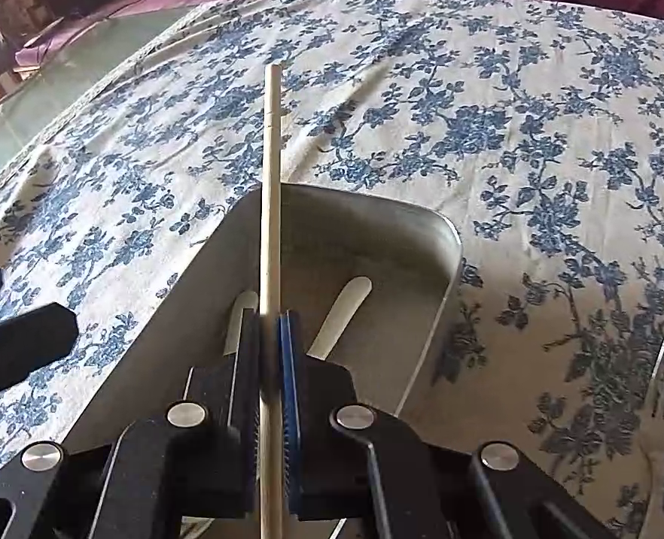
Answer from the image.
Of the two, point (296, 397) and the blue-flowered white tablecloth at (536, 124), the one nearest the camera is point (296, 397).
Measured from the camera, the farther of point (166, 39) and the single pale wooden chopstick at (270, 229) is point (166, 39).
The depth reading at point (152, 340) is 20.8 centimetres.
